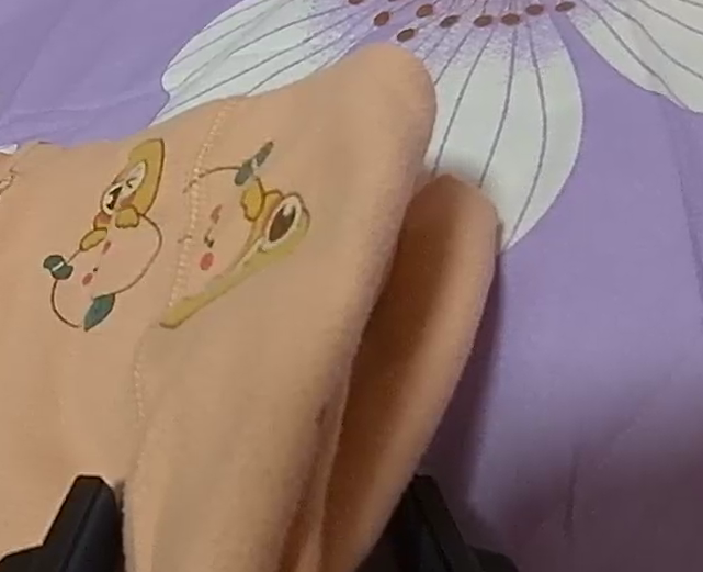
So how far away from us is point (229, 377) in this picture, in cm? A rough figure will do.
It's 10 centimetres away.
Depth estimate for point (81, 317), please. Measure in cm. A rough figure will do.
14 centimetres.
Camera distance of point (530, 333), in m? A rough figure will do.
Approximately 0.13 metres.
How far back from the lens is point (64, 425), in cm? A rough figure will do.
13 centimetres, roughly.
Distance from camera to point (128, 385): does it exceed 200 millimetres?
no
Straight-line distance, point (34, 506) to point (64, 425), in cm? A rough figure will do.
They're about 2 centimetres apart.
